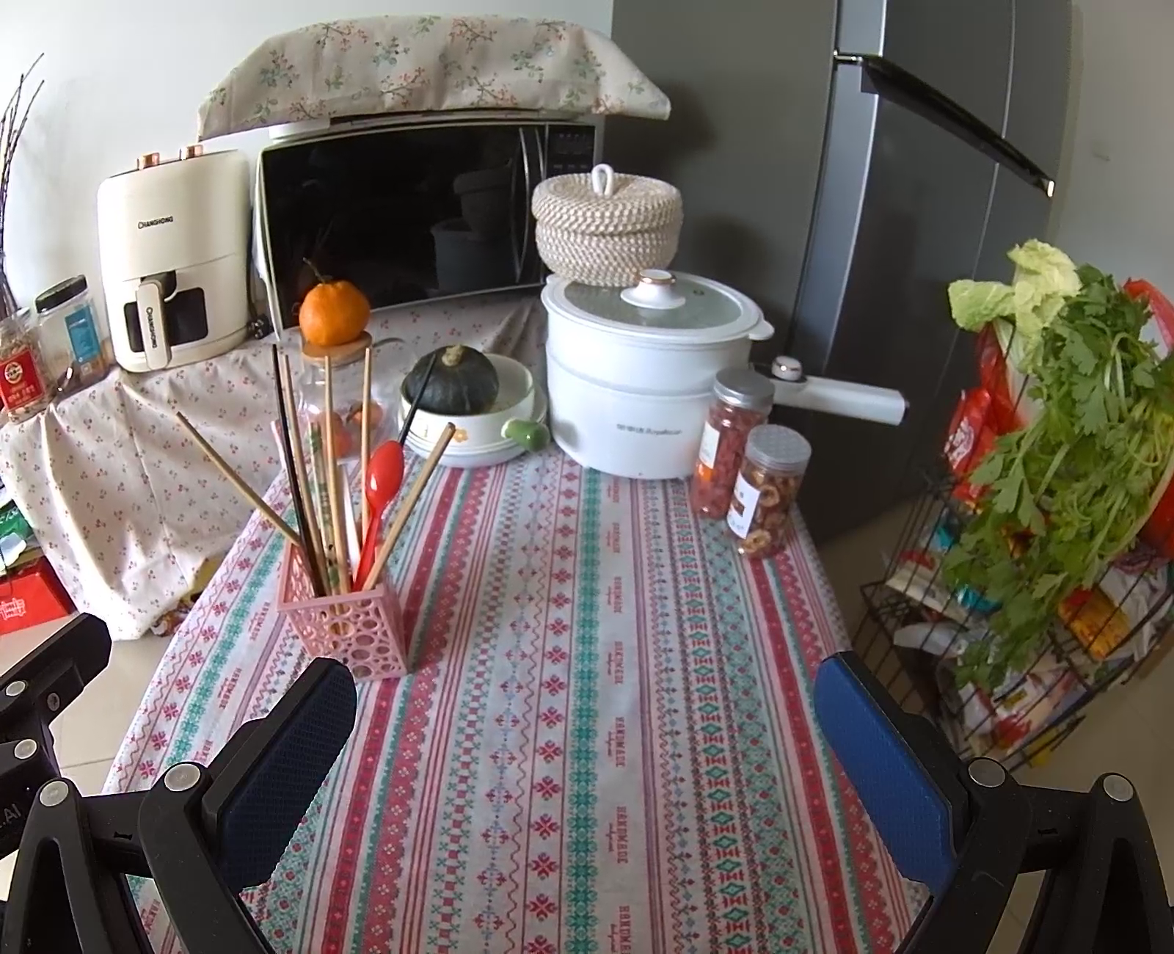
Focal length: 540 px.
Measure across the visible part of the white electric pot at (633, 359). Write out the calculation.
True size ≈ 22.4 cm
Opposite edges: (654, 270), (668, 477)
Size in the image = √((668 - 654)² + (477 - 270)²) = 207 px
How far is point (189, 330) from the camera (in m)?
0.57
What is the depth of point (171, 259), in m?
0.50
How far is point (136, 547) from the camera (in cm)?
60.2
